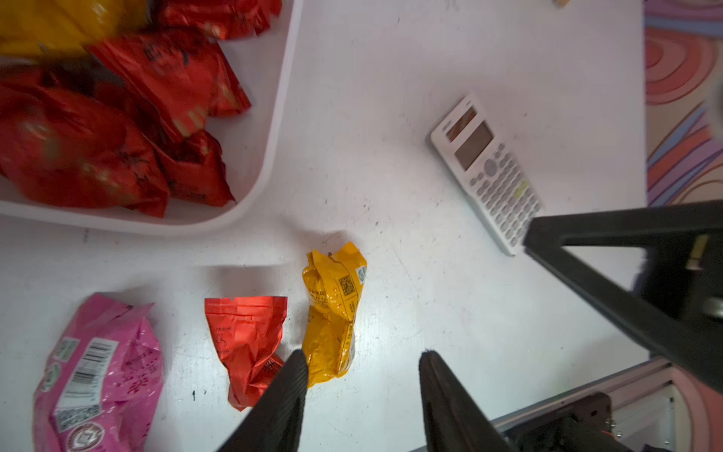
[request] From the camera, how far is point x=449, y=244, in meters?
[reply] approximately 0.286 m
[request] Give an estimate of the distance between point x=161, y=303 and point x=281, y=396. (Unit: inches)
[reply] approximately 6.8 in
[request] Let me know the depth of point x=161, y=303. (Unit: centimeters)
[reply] approximately 18.8 cm
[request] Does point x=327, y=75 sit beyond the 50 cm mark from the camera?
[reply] no
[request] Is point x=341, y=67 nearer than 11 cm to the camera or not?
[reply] no
